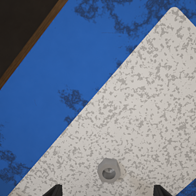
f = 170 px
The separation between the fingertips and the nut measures twelve centimetres.
